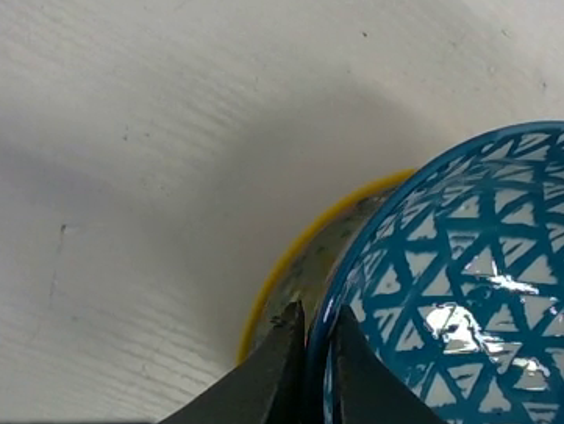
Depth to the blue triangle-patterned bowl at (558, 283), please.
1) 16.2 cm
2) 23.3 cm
1
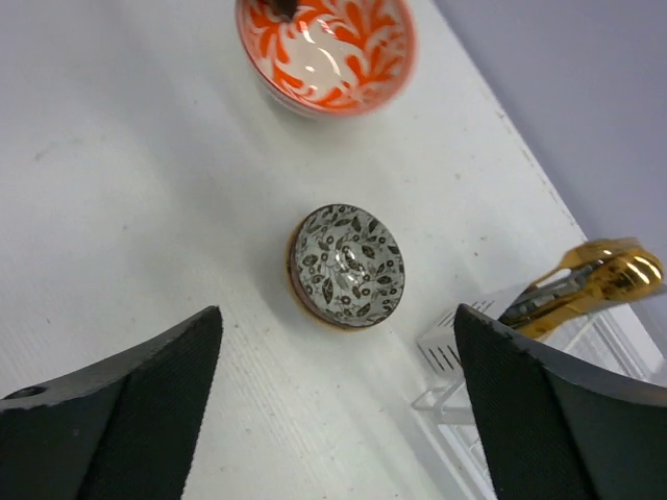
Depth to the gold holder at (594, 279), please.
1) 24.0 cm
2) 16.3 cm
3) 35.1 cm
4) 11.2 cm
3
